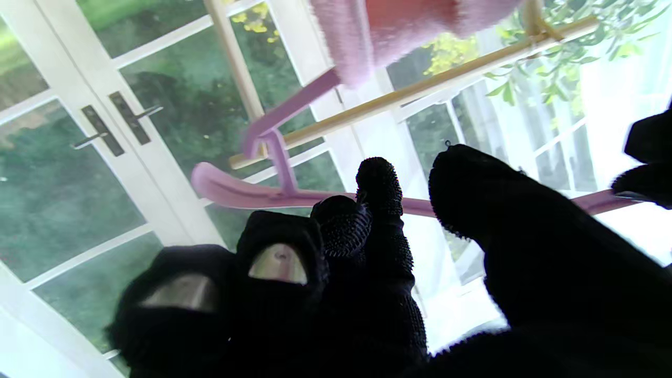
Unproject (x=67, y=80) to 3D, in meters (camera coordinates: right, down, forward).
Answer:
(-0.331, -0.142, 0.363)

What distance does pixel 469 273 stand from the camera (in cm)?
57.0

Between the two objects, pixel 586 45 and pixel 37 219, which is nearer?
pixel 37 219

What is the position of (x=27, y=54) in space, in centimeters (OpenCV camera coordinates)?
(-36.9, -16.9, 34.7)

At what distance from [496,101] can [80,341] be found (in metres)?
0.837

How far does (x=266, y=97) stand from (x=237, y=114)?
0.048m

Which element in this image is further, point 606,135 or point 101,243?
point 606,135

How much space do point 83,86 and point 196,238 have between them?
255 mm

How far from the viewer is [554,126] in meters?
0.545

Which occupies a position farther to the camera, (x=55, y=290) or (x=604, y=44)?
(x=604, y=44)

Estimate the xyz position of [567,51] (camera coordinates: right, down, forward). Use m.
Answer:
(0.445, -0.255, 0.518)

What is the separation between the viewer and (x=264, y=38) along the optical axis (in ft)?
1.269

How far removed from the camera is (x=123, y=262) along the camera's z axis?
18.09 inches

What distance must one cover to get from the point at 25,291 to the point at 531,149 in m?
0.895

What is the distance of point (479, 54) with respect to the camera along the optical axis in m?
0.471

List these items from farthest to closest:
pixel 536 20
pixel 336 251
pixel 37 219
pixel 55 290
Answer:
pixel 55 290, pixel 37 219, pixel 536 20, pixel 336 251

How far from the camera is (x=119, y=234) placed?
44.3 cm

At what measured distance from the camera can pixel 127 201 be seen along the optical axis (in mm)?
427

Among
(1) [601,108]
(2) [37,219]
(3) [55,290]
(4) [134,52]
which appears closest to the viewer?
(4) [134,52]

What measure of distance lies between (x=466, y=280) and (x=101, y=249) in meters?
0.654

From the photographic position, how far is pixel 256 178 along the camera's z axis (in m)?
0.437

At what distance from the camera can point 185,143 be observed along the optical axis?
0.412 meters

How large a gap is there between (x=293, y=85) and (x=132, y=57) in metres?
0.211
